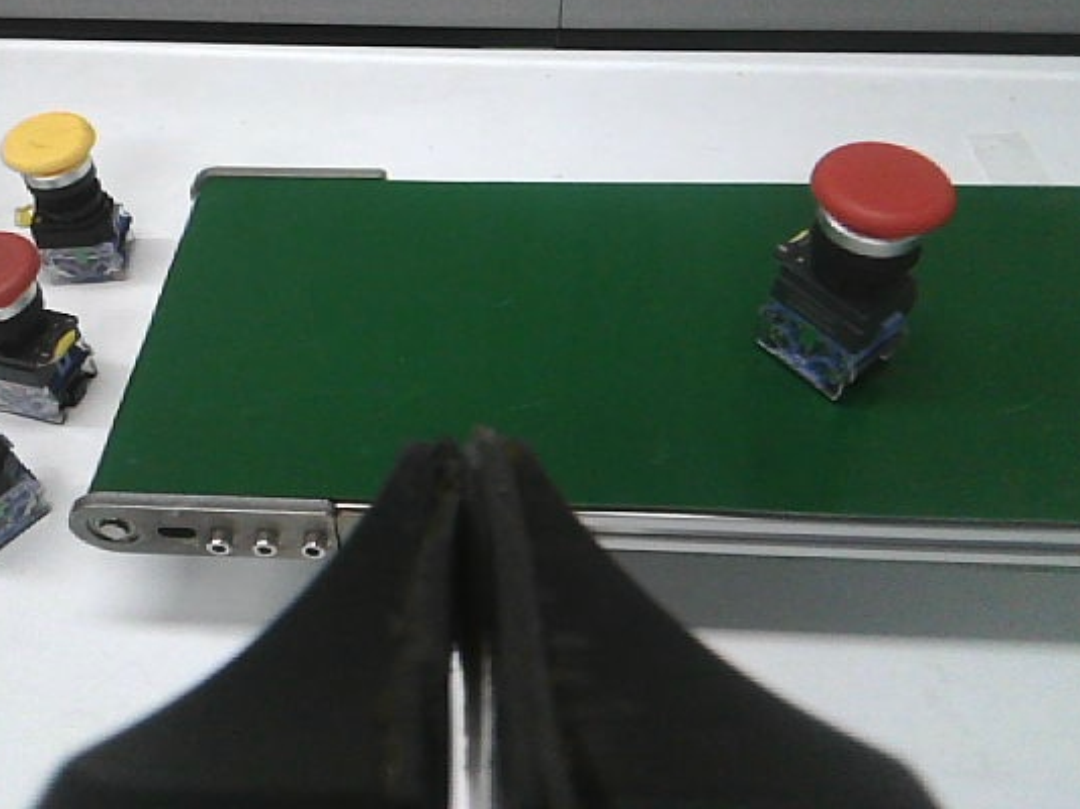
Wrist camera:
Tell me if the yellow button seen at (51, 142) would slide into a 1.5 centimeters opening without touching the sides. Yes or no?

no

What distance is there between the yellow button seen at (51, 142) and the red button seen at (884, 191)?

31.8 centimeters

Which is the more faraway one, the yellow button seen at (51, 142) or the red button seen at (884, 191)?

the yellow button

